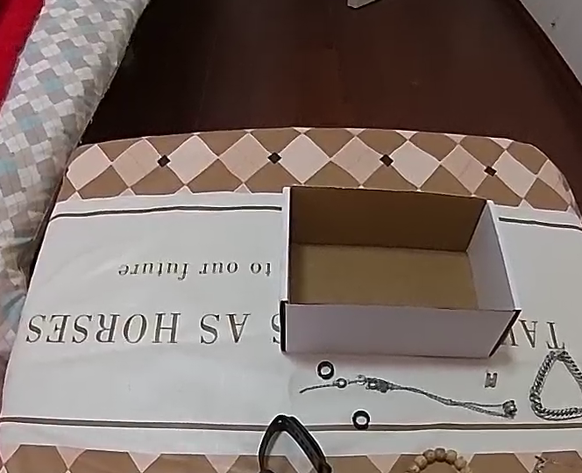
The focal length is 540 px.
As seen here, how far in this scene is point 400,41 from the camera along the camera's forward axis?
1.712 meters

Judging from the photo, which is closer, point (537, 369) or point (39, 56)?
point (537, 369)

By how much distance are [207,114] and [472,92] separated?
0.774 metres

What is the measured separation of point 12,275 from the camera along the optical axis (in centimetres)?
52.3

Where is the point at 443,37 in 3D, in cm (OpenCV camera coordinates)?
(51.7, -72.4, 176.0)

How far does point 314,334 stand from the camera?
413 millimetres

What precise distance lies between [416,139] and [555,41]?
1412 mm

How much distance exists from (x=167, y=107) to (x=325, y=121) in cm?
42.5

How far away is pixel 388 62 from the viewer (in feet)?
5.281

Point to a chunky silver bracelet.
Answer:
(563,390)

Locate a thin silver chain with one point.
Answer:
(416, 392)

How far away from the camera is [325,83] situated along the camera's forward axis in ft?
4.959

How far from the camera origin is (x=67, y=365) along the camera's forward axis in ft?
1.398

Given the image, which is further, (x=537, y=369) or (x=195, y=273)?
(x=195, y=273)

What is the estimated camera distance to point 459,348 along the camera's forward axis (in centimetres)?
42.4

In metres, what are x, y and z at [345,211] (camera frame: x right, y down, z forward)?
(0.048, -0.023, 0.482)

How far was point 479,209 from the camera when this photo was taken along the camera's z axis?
47.1cm
